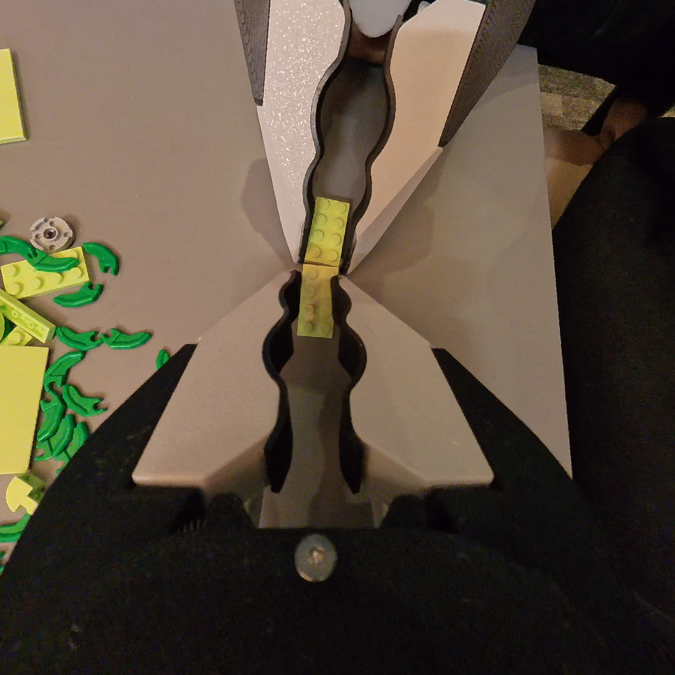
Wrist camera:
depth at the grey table seen at (155,84):
0.166 m
Euclidean the grey table seen at (155,84)–the surface at (613,274):
0.244 m
depth at the surface at (658,642):
0.158 m
